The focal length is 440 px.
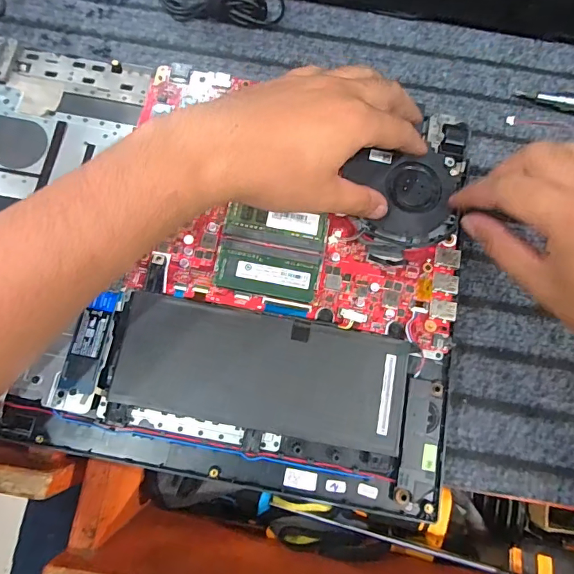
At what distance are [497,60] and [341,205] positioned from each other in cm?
23.7

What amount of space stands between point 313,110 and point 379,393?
0.176 m

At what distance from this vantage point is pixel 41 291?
7.65 inches

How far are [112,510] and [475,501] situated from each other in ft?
1.140

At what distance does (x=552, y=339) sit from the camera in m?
0.320

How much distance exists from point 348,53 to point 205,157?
0.763 ft

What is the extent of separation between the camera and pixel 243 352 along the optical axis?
0.283 m

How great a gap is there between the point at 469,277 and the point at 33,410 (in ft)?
1.043

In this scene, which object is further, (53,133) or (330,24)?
(330,24)

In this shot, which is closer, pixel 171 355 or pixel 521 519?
pixel 171 355

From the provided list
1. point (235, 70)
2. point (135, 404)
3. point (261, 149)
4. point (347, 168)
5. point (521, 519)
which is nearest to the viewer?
point (261, 149)

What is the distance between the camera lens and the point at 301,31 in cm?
37.1

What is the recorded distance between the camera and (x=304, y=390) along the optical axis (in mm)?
283

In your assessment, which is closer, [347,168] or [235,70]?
[347,168]

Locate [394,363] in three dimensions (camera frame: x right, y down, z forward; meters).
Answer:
(0.070, 0.049, 0.287)

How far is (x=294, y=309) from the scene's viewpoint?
29.8cm

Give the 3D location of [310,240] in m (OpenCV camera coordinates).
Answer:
(0.016, -0.033, 0.307)

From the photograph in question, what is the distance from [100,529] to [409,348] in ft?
0.829

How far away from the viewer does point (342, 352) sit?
28.8cm

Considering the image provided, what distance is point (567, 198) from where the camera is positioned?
8.62 inches

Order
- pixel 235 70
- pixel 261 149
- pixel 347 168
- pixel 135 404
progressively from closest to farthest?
pixel 261 149, pixel 135 404, pixel 347 168, pixel 235 70

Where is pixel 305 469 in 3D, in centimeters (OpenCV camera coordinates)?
(1.1, 11.7, 28.2)

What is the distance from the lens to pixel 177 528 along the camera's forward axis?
376mm
